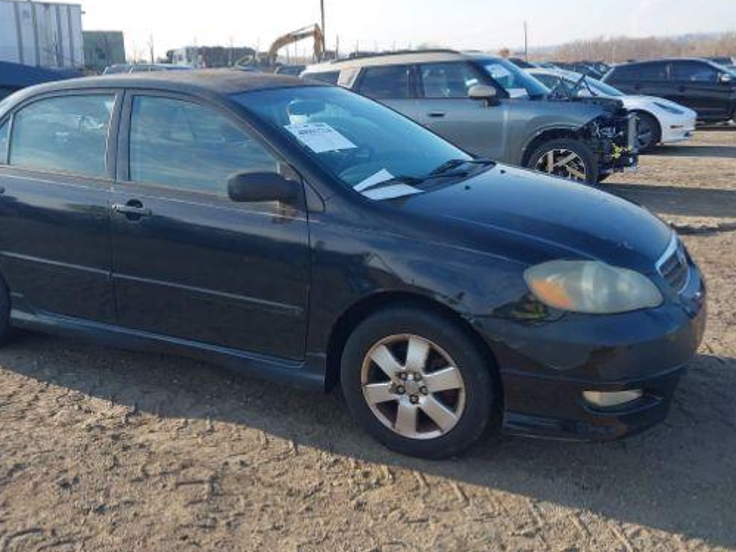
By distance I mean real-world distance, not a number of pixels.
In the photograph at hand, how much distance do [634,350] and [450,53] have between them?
7338mm

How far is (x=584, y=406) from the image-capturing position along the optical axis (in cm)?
329

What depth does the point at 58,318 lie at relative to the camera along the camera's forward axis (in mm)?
4471

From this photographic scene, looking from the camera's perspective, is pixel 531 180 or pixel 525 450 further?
pixel 531 180

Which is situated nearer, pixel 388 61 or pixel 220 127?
pixel 220 127

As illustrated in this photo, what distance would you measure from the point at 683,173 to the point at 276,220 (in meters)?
9.71

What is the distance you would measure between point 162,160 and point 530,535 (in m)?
2.49

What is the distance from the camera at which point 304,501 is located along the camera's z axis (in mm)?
3275

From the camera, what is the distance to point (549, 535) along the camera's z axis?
3.06 m

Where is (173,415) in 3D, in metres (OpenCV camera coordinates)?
(-0.98, 0.70, 4.01)

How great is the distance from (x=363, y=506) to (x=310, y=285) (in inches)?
39.3

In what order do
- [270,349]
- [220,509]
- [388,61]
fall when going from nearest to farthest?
[220,509]
[270,349]
[388,61]

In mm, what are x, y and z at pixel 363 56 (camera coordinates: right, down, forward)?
(-61, -2940, 10684)

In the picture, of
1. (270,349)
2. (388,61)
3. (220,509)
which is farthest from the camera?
(388,61)

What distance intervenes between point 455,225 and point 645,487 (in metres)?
1.34

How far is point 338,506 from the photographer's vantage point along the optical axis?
323 centimetres

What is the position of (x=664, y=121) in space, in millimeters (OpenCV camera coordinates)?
(5068, -2641, 13868)

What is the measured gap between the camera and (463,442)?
11.3 feet

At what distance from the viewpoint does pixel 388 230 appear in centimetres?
347

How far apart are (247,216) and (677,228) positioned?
215 inches

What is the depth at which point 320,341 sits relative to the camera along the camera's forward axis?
3.68 meters

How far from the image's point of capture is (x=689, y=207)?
9172mm

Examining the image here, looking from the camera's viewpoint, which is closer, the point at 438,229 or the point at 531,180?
the point at 438,229
